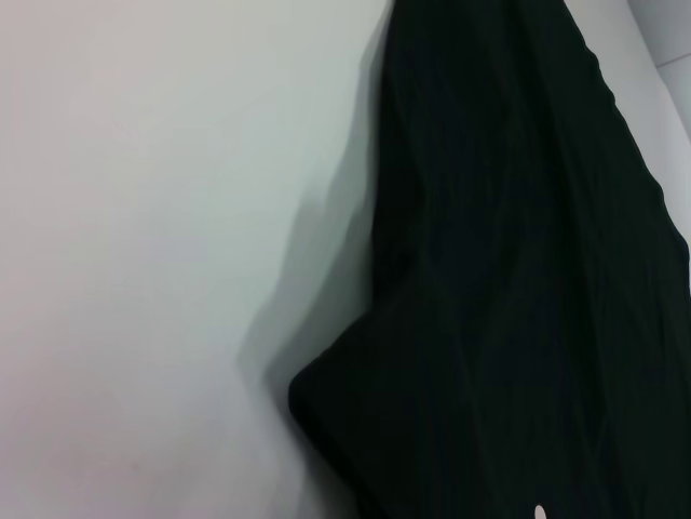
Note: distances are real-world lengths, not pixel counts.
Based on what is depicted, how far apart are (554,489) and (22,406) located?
0.259 m

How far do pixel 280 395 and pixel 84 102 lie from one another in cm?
9.2

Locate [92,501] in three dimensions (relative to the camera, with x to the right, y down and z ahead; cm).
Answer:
(-5.0, 4.9, 13.7)

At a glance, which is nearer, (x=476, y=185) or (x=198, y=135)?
(x=198, y=135)

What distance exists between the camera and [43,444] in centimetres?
13.2

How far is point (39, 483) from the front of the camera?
12.9 centimetres

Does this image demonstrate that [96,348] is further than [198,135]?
No

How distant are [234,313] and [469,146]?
18.9cm

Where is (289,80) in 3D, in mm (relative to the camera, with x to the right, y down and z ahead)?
(-17, -63, 228)

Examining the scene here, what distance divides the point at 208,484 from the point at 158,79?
0.107 meters

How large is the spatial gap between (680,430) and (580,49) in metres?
0.316

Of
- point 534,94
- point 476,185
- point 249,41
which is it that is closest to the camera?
point 249,41

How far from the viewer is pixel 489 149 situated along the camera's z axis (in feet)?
1.135

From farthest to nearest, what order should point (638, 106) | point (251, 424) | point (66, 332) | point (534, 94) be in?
point (638, 106), point (534, 94), point (251, 424), point (66, 332)

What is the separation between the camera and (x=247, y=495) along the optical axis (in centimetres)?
16.9

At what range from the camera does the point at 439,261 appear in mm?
275

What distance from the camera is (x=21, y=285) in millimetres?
136

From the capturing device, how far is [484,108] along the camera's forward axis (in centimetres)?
35.3

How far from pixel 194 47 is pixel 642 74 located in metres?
0.750

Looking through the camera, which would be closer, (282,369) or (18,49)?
(18,49)

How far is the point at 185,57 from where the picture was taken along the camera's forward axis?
0.191 meters

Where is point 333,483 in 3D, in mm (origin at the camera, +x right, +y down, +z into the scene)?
(-1, 65, 195)

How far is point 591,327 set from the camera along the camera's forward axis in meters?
0.399
